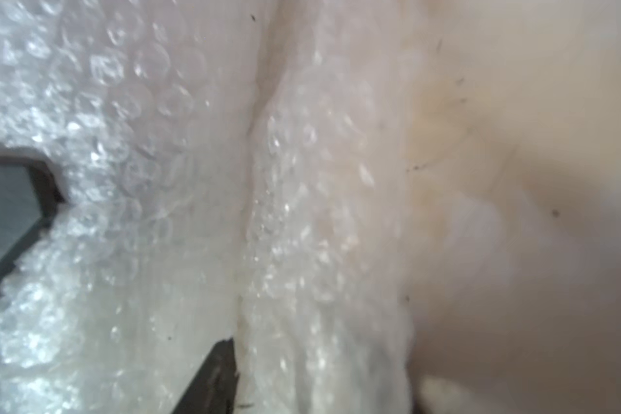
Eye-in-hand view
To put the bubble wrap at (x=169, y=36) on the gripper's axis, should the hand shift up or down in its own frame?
Up
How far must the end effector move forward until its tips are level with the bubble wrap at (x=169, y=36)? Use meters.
Around 0.032 meters
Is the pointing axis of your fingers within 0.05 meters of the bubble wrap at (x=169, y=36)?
No
